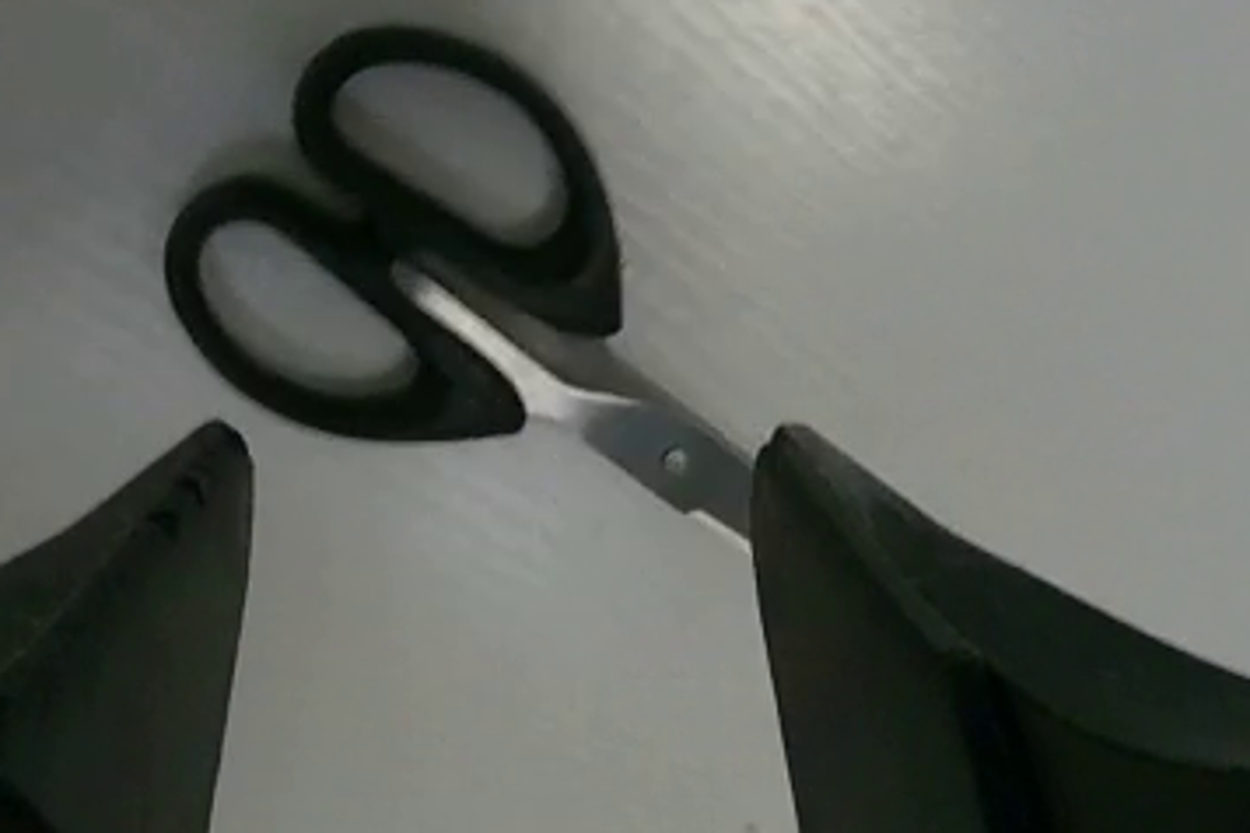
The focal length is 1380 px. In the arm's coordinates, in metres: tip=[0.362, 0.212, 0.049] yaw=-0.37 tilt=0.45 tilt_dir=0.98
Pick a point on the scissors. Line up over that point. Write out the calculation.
Scissors: at (400, 285)
Spot straight below the gripper: (460, 244)
Offset right in the image ≈ -0.009 m
Offset up in the image ≈ -0.007 m
Image right, in the arm's axes = (cos(yaw), sin(yaw)) = (cos(-0.37), sin(-0.37)) = (0.932, -0.362)
Image up, in the arm's axes = (-sin(yaw), cos(yaw)) = (0.362, 0.932)
Move = offset right * image right + offset up * image up = -0.009 * (0.932, -0.362) + (-0.007) * (0.362, 0.932) = (-0.011, -0.003) m
New position = tip + move = (0.362, 0.212) + (-0.011, -0.003) = (0.351, 0.209) m
Length of the move = sqrt((-0.011)^2 + (-0.003)^2) = 0.011 m
Lined up before the move (within 0.02 m)? 0.011 < 0.02, so yes
